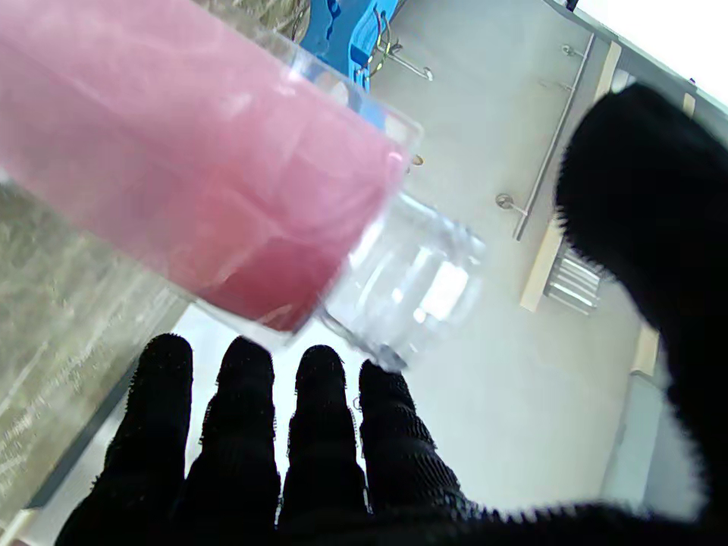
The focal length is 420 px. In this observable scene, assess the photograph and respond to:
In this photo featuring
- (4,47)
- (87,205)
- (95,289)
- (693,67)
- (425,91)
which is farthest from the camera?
(693,67)

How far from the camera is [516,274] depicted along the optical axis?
27.35 inches

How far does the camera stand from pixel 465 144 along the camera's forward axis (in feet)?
2.466

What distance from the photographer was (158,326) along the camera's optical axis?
0.445 meters

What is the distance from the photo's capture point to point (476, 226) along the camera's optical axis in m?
0.705

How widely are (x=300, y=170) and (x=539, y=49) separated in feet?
3.115

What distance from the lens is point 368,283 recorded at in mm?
105

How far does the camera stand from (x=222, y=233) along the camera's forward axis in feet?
0.301

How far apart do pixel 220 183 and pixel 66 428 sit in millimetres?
373

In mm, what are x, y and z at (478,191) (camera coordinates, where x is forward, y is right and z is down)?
(728, 194, -139)

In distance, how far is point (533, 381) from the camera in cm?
64.8

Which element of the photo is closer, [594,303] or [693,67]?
[594,303]

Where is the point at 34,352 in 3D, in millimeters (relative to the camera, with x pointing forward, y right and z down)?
(210, -180, 43)

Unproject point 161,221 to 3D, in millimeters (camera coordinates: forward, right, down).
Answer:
(95, -48, -12)

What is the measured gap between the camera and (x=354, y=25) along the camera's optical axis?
266mm

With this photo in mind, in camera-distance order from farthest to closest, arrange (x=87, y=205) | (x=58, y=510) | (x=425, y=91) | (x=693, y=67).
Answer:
(x=693, y=67)
(x=425, y=91)
(x=58, y=510)
(x=87, y=205)

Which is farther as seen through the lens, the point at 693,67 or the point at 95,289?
the point at 693,67

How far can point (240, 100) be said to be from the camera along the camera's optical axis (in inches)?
3.44

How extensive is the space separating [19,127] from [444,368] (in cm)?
59.2

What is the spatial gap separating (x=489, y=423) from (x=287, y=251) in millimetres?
601

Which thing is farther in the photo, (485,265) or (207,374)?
(485,265)

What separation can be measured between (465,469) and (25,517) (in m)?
0.531

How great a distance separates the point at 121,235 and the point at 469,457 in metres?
0.596
